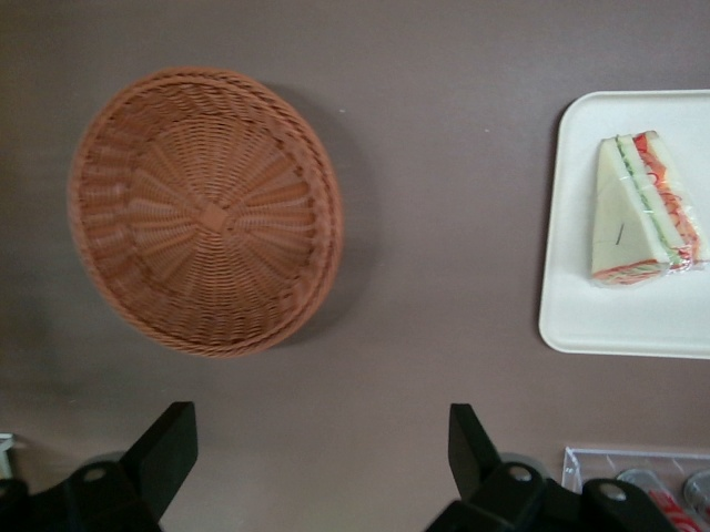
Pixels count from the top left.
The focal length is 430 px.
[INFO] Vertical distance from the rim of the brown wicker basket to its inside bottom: 4 cm
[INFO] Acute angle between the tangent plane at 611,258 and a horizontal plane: 81°
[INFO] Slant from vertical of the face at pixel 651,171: 44°
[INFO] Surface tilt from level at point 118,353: 0°
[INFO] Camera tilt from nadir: 15°
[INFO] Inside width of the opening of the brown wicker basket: 27 cm
